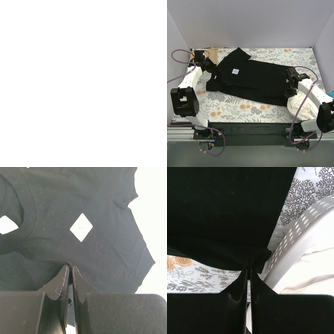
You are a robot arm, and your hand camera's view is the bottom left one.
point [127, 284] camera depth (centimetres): 56
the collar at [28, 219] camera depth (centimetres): 24
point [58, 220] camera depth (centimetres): 28
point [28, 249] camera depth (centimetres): 25
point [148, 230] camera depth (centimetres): 54
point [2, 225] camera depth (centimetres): 21
